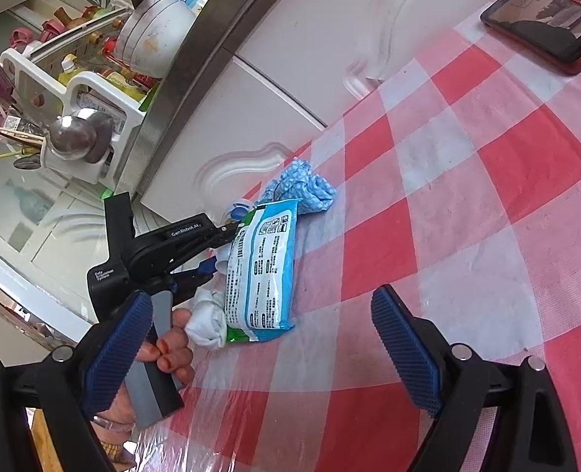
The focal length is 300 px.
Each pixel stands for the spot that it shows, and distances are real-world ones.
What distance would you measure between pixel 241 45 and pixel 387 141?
0.665ft

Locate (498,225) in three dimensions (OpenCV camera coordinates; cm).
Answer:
(9.9, -0.2, 11.7)

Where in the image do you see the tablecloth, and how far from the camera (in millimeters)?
(484, 232), 122 millimeters

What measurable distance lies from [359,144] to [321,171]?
53 mm

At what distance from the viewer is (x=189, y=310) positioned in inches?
9.61

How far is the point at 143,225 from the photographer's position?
0.638m

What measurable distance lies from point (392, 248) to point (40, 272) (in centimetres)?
64.4

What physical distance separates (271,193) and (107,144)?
1.150ft

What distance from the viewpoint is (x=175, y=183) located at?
49.9cm

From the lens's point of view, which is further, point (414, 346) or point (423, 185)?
point (423, 185)

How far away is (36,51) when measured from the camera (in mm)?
326

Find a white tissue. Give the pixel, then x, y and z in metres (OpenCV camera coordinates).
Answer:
(207, 320), at (-0.067, 0.071, 0.235)

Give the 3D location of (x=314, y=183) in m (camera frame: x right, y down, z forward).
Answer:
(0.020, -0.043, 0.241)

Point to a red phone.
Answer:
(550,21)

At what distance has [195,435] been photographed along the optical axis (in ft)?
0.713

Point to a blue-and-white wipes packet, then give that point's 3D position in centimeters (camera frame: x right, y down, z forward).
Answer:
(263, 267), at (-2.0, 2.4, 22.5)

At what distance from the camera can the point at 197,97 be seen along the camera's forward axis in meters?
0.348

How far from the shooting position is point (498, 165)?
0.128m

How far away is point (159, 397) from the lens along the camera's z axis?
0.185 metres

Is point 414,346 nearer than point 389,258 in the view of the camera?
Yes

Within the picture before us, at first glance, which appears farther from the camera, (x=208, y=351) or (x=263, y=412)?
(x=208, y=351)

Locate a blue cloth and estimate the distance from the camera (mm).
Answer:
(305, 183), 237 mm
